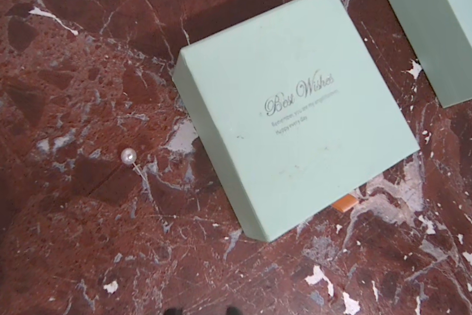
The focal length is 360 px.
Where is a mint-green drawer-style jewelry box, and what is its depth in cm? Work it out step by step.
Pixel: (299, 122)
Opposite edges: (246, 20), (336, 199)
Span in the image = √((336 - 246)² + (199 - 20)²) = 200 px
Real span ≈ 9.0 cm
Distance from the camera = focal length · real span / span in the image = 360 · 9.0 / 200 = 16.2 cm
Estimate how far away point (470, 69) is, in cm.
20.5
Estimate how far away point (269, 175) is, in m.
0.16
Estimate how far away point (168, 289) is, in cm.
18.0
